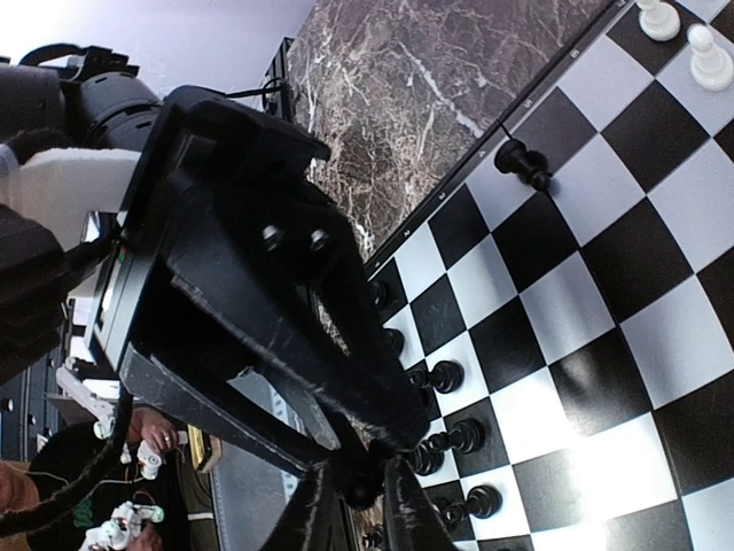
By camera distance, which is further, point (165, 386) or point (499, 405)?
point (499, 405)

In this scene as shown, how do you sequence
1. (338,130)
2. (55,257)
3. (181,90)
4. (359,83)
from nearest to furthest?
1. (55,257)
2. (181,90)
3. (359,83)
4. (338,130)

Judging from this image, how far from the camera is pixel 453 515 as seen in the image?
0.158 m

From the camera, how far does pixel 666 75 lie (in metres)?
0.095

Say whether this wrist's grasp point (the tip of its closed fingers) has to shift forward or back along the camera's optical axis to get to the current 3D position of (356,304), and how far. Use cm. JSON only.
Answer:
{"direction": "forward", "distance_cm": 2.2}

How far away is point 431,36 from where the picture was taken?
23.5 centimetres

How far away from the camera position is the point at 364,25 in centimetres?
32.0

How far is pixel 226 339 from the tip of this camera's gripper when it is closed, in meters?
0.059

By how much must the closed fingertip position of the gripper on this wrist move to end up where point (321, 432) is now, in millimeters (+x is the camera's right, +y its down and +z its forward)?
(-11, -4, 20)

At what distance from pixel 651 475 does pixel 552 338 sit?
6.4 centimetres

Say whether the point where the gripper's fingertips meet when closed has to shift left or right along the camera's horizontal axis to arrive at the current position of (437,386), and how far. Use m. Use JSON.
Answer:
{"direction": "right", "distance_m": 0.036}

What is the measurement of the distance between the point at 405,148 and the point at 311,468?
21.7 cm

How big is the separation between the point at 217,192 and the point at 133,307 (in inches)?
1.59

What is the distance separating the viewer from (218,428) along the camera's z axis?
9.7cm

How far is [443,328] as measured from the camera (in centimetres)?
18.6

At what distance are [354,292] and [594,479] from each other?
4.25 inches

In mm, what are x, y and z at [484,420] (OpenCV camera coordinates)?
(55, 62, 156)

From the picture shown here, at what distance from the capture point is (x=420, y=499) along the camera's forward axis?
0.231 feet

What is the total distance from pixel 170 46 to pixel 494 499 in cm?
69.3

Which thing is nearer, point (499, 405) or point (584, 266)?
point (584, 266)

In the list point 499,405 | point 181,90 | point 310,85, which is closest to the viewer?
point 181,90

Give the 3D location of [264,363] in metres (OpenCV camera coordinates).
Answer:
(-0.033, 0.031, 0.136)

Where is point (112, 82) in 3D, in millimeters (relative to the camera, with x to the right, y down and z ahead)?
(-111, -88, 140)

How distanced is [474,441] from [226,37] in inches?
25.05

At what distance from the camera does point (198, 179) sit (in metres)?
0.087

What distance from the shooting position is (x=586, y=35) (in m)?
0.123

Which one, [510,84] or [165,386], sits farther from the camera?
[510,84]
